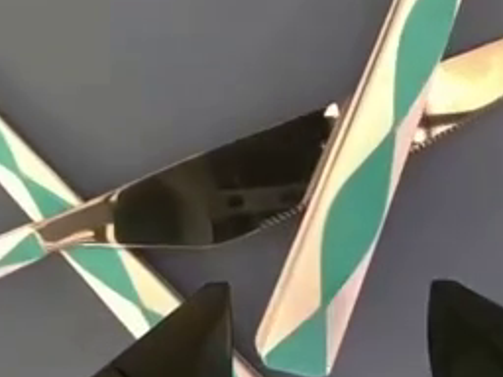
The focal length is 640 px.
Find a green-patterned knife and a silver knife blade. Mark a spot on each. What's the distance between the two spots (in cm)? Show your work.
Green-patterned knife: pixel (303, 324), depth ≈ 11.7 cm
Silver knife blade: pixel (230, 191), depth ≈ 12.8 cm
Offset in the image plane ≈ 2.8 cm
Depth offset = 12.8 - 11.7 = 1.1 cm
Straight-line distance = √(offset in the image plane² + depth offset²) = √(2.8² + 1.1²) = 3.0 cm
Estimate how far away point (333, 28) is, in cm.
12.5
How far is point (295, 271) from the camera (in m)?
0.116
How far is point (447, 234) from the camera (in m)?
0.133
